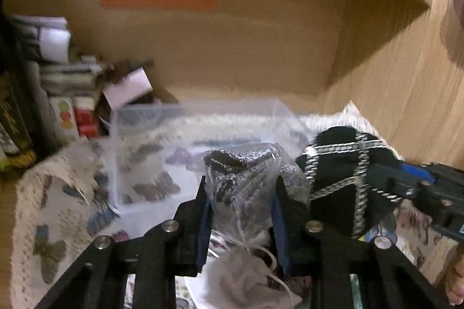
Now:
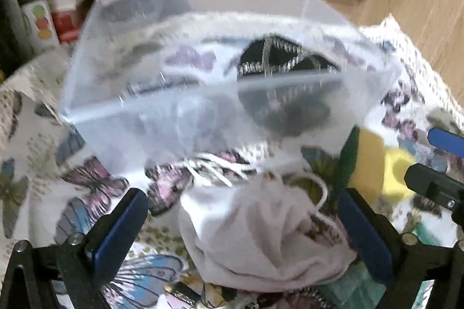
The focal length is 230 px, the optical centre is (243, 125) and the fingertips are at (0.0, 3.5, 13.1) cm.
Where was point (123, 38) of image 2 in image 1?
[132, 139]
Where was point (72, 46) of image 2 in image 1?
[95, 143]
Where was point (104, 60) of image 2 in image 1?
[119, 156]
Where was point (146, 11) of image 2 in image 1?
[149, 117]
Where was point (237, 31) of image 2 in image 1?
[220, 135]
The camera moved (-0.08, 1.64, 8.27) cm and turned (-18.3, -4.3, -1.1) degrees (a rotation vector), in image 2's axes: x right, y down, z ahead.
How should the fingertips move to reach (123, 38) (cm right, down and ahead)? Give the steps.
In image 1: (132, 139)
Lens distortion: too large to triangulate
Depth by eye: about 22.5 cm
Right of the camera: about -13.7 cm
Down from the camera: about -10.1 cm
Offset = (right, down, depth) - fingertips = (-13.7, -10.1, 22.5) - (0.0, 3.5, 13.1) = (-13.7, -13.6, 9.4) cm
Would closing now pinch that exact spot? no
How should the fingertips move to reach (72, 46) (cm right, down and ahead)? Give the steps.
In image 1: (95, 143)
Lens distortion: too large to triangulate
Depth by eye: about 17.0 cm
Right of the camera: about -16.8 cm
Down from the camera: about -7.9 cm
Offset = (right, down, depth) - fingertips = (-16.8, -7.9, 17.0) - (0.0, 3.5, 13.1) = (-16.8, -11.4, 3.9) cm
Would closing now pinch that exact spot? no
